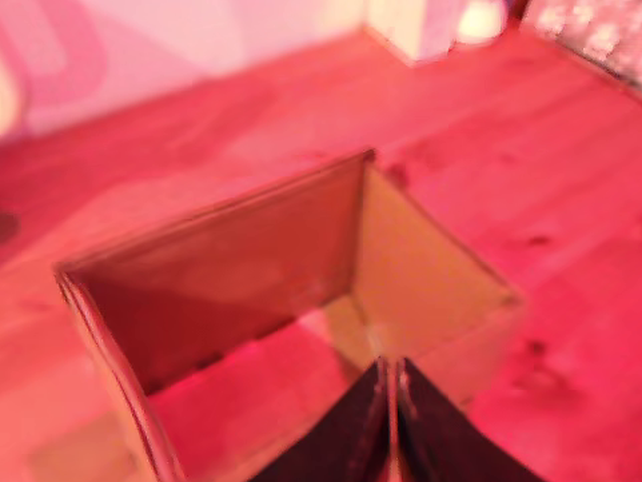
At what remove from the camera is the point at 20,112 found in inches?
14.69

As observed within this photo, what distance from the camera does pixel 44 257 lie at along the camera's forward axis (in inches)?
18.27

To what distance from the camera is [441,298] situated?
0.914ft

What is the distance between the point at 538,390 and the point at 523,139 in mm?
271

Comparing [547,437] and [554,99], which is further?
[554,99]

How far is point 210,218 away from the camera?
10.15 inches

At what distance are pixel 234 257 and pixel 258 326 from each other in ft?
0.238

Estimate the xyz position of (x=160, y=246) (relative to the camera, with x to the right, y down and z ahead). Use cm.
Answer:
(-6.5, 0.2, 25.3)

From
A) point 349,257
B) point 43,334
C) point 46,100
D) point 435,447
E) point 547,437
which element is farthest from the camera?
point 46,100

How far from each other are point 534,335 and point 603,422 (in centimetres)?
7.4

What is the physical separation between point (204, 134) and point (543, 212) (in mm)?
312

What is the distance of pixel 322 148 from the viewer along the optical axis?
55.6 cm

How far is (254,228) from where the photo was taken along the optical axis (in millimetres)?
278

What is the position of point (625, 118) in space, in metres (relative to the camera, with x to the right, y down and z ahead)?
(0.313, -0.127, 0.602)

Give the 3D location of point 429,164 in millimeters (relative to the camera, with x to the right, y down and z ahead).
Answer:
(99, -70, 546)

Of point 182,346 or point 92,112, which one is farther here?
point 92,112

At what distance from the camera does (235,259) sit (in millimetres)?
286

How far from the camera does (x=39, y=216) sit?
0.490 metres

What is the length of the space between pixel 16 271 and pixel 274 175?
8.22 inches

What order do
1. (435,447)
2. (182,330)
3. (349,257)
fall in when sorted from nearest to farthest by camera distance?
(435,447) < (182,330) < (349,257)

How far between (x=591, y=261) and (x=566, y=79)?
262 millimetres

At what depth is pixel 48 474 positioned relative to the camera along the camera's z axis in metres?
0.360

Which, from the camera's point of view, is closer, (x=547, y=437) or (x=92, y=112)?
(x=547, y=437)
